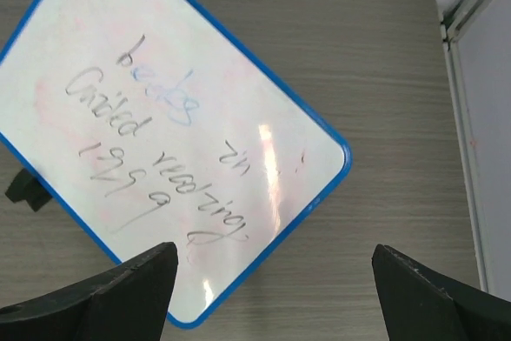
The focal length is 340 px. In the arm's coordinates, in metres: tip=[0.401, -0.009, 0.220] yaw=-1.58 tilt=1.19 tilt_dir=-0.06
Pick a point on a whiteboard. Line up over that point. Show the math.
Whiteboard: pixel (151, 123)
Spot straight below the gripper: (254, 287)
Gap right in the image: about -0.092 m
Gap up in the image: about 0.123 m
Image right, in the arm's axes = (cos(yaw), sin(yaw)) = (cos(-1.58), sin(-1.58)) = (-0.009, -1.000)
Image up, in the arm's axes = (-sin(yaw), cos(yaw)) = (1.000, -0.009)
Move = gap right * image right + gap up * image up = -0.092 * (-0.009, -1.000) + 0.123 * (1.000, -0.009) = (0.124, 0.091) m
New position = tip + move = (0.401, -0.009) + (0.124, 0.091) = (0.525, 0.082) m
Distance to move = sqrt(0.124^2 + 0.091^2) = 0.154 m
Lined up before the move (within 0.02 m)? 0.154 >= 0.02, so no
